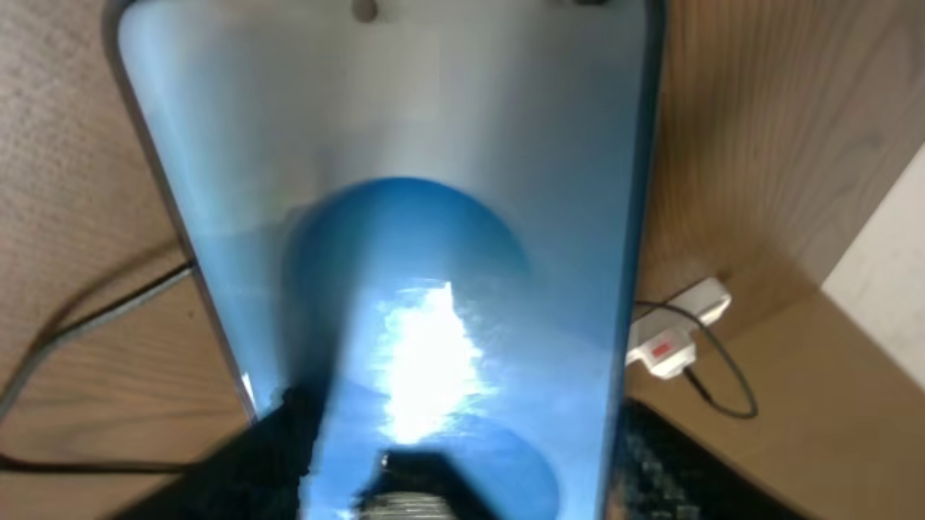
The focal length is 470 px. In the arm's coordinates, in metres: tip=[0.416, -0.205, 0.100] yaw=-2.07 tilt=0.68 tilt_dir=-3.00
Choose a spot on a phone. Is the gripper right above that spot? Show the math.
Phone: pixel (396, 143)
Going straight down, the gripper lands at: (461, 426)
Gap right in the image ~ 0.005 m (measured parallel to the ground, though from here the point appears left of the landing spot)
Gap up in the image ~ 0.045 m
Image right, in the arm's axes = (cos(yaw), sin(yaw)) = (cos(-2.07), sin(-2.07)) = (-0.479, -0.878)
Image up, in the arm's axes = (-sin(yaw), cos(yaw)) = (0.878, -0.479)
Move = gap right * image right + gap up * image up = 0.005 * (-0.479, -0.878) + 0.045 * (0.878, -0.479) = (0.037, -0.026) m
New position = tip + move = (0.416, -0.205) + (0.037, -0.026) = (0.453, -0.231) m
Distance to move = sqrt(0.037**2 + (-0.026)**2) = 0.045 m
Lined up (within 0.02 m)? 0.045 >= 0.02, so no
